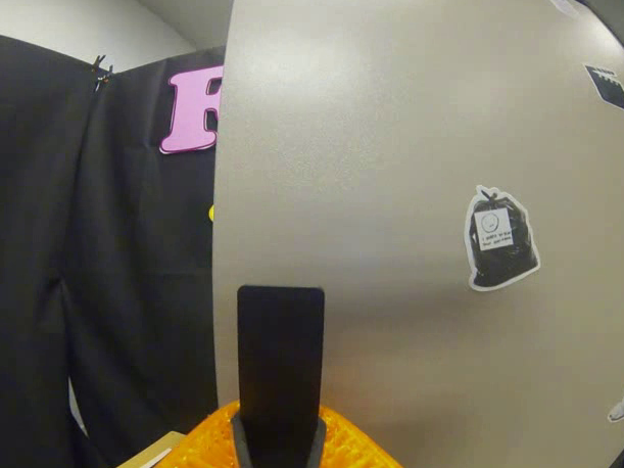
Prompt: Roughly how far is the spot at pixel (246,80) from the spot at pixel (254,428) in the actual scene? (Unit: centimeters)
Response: Close to 21.8 cm.

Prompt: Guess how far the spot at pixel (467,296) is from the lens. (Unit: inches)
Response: Close to 6.3 in.

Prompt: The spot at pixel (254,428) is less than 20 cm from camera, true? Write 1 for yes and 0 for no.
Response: 1

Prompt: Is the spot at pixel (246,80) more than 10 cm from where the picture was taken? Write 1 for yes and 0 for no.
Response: 1

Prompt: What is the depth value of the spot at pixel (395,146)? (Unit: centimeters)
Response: Around 17.1 cm.

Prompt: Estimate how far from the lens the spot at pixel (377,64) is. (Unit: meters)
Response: It's 0.179 m away.

